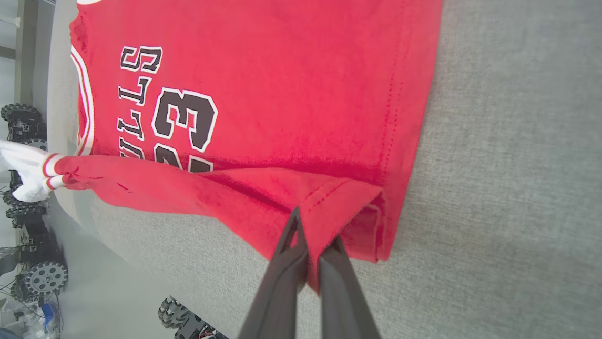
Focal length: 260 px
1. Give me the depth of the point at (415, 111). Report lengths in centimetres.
12.1 cm
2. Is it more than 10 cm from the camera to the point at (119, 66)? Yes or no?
Yes
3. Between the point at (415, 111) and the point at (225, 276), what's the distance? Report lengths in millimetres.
188 mm
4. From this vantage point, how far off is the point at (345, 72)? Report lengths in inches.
5.4 in
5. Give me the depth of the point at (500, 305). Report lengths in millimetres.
107 mm
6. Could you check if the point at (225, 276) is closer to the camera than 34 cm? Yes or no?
Yes
